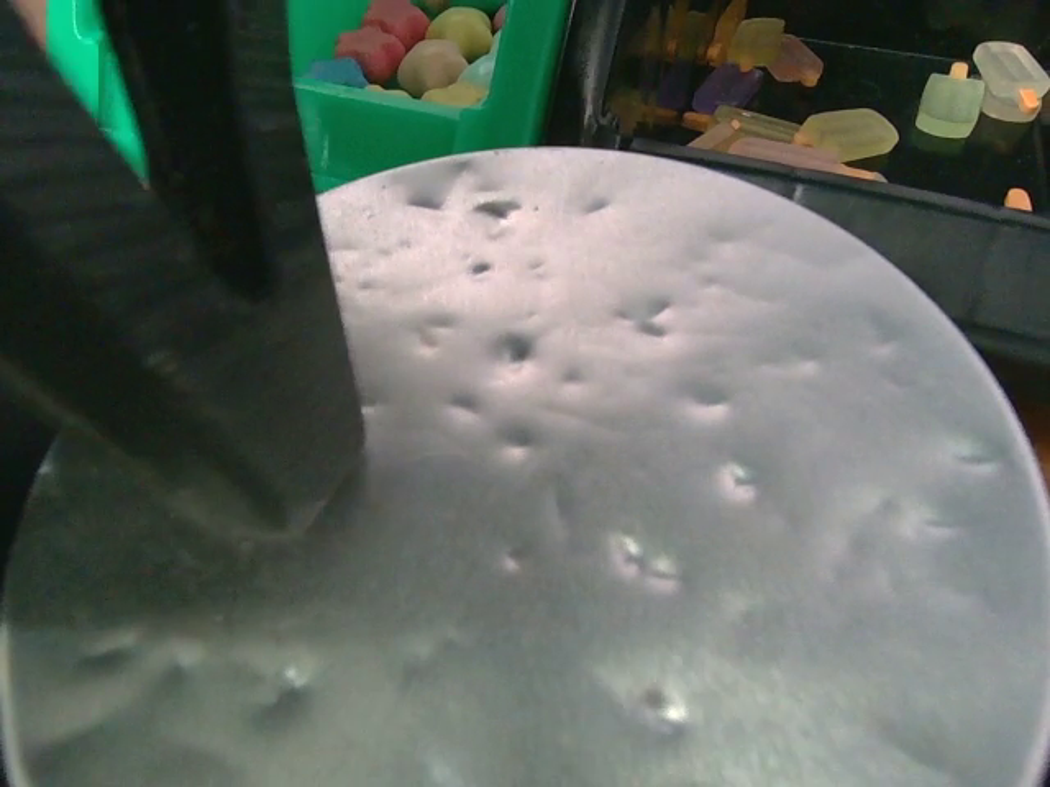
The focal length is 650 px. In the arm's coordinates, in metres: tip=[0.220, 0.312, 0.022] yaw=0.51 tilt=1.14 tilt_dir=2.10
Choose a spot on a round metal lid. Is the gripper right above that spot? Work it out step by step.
Round metal lid: at (694, 517)
Going straight down, the gripper lands at: (533, 620)
Offset right in the image ≈ 0.013 m
Offset up in the image ≈ -0.011 m (measured parallel to the ground, though from here the point appears above the landing spot)
Image right, in the arm's axes = (cos(yaw), sin(yaw)) = (cos(0.51), sin(0.51)) = (0.873, 0.488)
Image up, in the arm's axes = (-sin(yaw), cos(yaw)) = (-0.488, 0.873)
Move = offset right × image right + offset up × image up = 0.013 × (0.873, 0.488) + (-0.011) × (-0.488, 0.873) = (0.017, -0.003) m
Target = tip + move = (0.220, 0.312) + (0.017, -0.003) = (0.237, 0.309) m
Length of the move = √(0.017² + (-0.003)²) = 0.017 m
Lined up (within 0.02 m)? 0.017 < 0.02, so yes
